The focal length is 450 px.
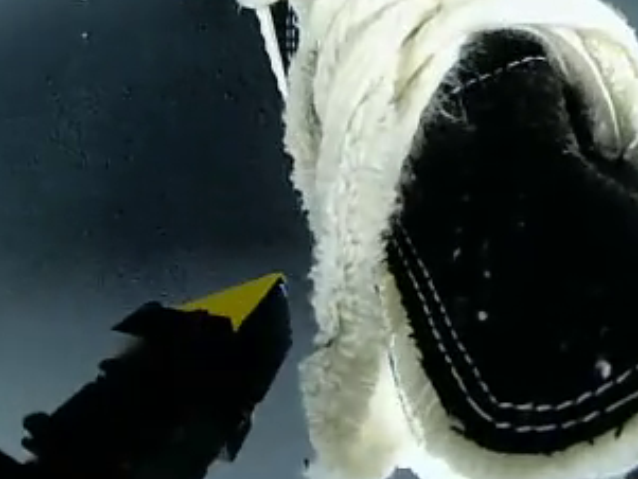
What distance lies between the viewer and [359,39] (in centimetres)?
7.0

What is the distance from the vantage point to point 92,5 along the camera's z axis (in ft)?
0.440

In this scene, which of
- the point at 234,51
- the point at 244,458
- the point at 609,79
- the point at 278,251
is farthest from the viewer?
the point at 244,458

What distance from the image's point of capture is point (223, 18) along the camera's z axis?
0.136 meters

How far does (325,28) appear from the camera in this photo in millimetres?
78

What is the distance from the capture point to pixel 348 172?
0.073 meters

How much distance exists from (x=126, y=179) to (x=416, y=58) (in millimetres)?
127

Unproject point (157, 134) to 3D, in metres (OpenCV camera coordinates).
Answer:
(-0.059, -0.034, 0.151)

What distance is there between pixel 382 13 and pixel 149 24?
0.345 ft

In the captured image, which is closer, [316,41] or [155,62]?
[316,41]

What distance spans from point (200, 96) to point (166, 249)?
0.059 meters

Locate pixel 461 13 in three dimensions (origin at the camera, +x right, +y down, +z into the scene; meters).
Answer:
(0.022, -0.036, 0.062)

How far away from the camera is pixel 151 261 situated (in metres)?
0.169

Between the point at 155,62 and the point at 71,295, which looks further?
the point at 71,295

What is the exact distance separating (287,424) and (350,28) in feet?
0.595

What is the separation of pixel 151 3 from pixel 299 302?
123 mm

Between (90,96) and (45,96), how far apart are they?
2.2 cm

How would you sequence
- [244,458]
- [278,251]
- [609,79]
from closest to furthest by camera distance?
1. [609,79]
2. [278,251]
3. [244,458]

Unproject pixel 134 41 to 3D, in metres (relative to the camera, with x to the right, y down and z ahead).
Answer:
(-0.069, -0.064, 0.139)

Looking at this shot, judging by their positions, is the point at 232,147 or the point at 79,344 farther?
the point at 79,344

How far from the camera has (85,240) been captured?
167mm

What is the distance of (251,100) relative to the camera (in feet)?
0.481

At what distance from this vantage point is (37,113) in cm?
14.8
